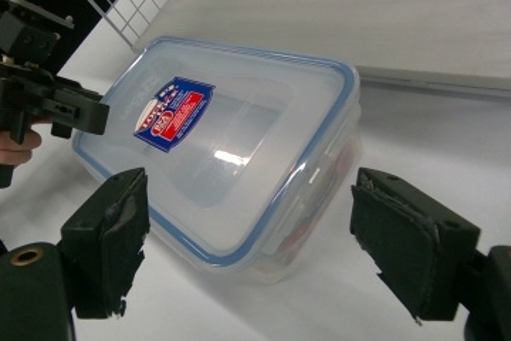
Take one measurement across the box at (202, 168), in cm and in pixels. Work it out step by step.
True span ≈ 12.4 cm
Endpoints: (159, 236), (276, 53)
Apparent span = √((276 − 159)² + (236 − 53)²) = 217 px
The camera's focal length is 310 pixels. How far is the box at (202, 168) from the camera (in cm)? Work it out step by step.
Distance = focal length × true span ÷ apparent span = 310 × 12.4 ÷ 217 = 17.7 cm
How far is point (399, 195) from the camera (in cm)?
7.9
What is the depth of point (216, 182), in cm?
15.8
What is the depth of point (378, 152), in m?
0.196
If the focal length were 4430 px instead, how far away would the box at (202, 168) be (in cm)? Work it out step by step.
Distance = focal length × true span ÷ apparent span = 4430 × 12.4 ÷ 217 = 253.1 cm
